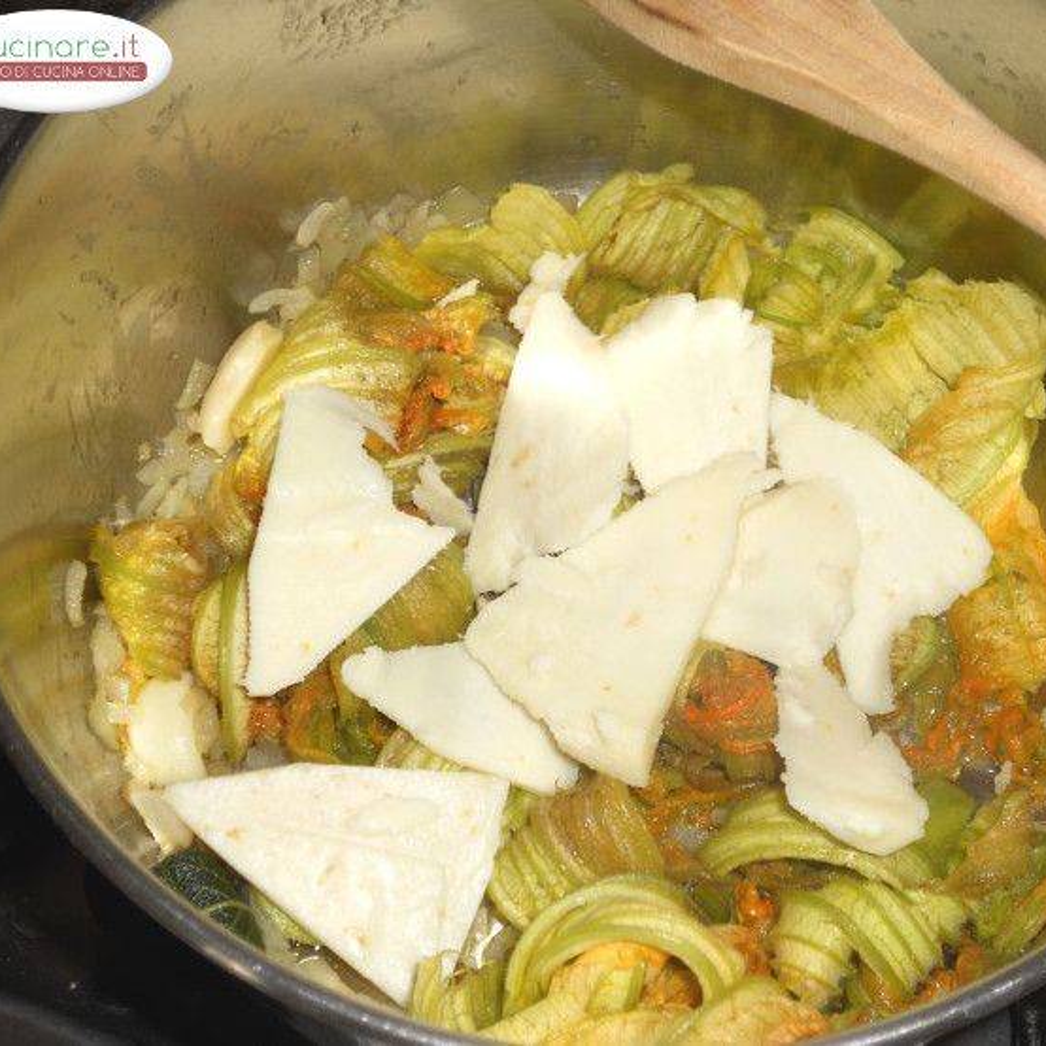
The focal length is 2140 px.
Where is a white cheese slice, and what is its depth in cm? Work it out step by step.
Position in the image: (359, 854)
Opposite edges: (167, 797), (484, 888)
Span in the image = √((484 - 167)² + (888 - 797)²) = 330 px
Physical span ≈ 5.3 cm
Depth = focal length · physical span / span in the image = 2140 · 5.3 / 330 = 34.4 cm
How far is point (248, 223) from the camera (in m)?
0.403
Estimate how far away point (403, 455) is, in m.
0.387
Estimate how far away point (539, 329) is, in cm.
38.5
